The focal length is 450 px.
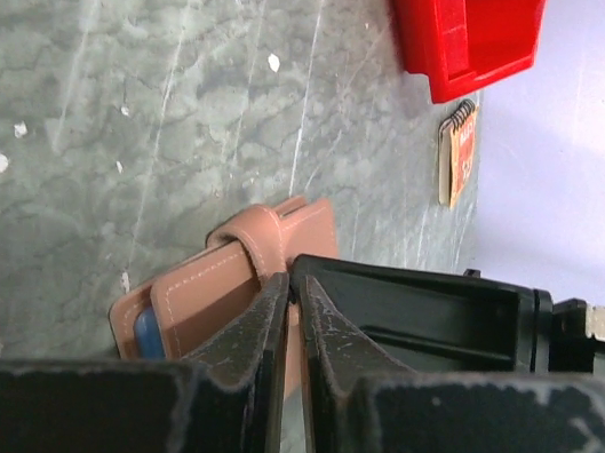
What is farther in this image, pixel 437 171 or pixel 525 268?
pixel 525 268

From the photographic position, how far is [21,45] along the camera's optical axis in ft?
0.317

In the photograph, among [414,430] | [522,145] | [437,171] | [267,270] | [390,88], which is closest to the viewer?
[414,430]

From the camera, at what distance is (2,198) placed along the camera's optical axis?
9.6cm

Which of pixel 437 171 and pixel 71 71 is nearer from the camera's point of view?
pixel 71 71

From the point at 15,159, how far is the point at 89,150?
19 millimetres

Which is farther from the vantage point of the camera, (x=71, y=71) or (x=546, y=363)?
(x=546, y=363)

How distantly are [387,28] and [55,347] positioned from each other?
253 mm

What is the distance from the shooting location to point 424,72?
0.299 m

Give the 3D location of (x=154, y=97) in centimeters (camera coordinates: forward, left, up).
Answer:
(12.9, 4.3, 3.7)

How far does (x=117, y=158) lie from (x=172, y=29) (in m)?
0.044

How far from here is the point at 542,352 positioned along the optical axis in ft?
0.439

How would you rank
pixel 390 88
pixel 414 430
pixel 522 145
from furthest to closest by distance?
1. pixel 522 145
2. pixel 390 88
3. pixel 414 430

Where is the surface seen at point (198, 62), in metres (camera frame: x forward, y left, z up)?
(0.143, 0.033, 0.053)

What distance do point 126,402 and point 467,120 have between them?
459mm

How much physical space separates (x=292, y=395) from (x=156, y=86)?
0.371ft

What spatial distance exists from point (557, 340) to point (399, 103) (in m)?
0.211

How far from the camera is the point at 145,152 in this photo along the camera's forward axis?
0.128 metres

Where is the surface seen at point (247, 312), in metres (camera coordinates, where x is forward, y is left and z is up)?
(0.106, 0.013, -0.021)

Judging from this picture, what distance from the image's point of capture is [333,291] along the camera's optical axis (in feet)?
0.534

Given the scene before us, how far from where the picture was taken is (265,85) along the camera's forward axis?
17.5cm

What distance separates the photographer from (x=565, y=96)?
573 millimetres

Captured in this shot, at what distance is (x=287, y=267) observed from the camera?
0.165 m
